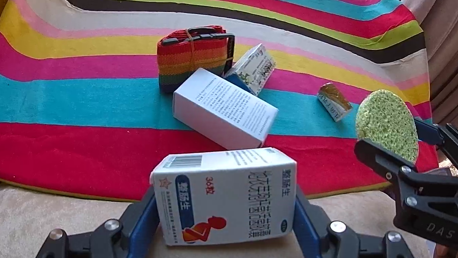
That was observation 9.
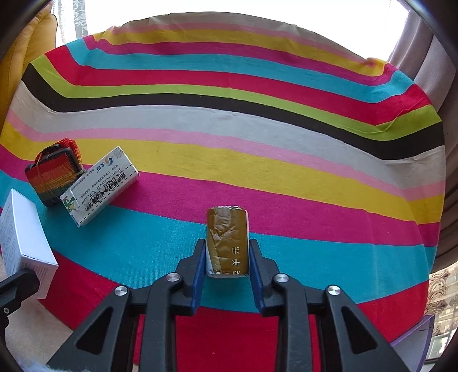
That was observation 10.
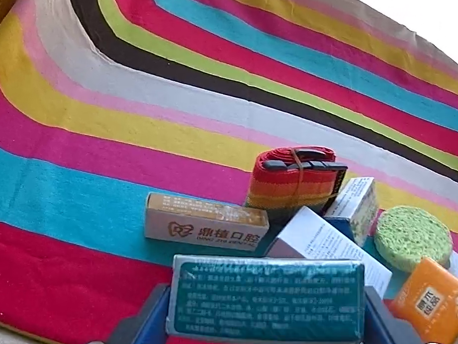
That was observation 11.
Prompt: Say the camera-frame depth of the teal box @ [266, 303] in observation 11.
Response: Approximately 98 millimeters.

